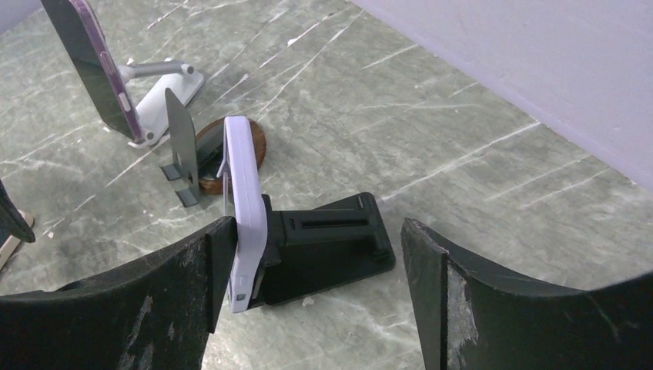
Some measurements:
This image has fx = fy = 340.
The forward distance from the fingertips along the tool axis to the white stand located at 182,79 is 0.287 m.
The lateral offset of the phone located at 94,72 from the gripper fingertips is 0.232 m to the left.
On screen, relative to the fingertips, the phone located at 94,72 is higher.
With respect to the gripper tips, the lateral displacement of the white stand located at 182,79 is 0.183 m to the left.
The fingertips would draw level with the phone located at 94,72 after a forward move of 0.213 m.
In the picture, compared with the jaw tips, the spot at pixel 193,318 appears lower.
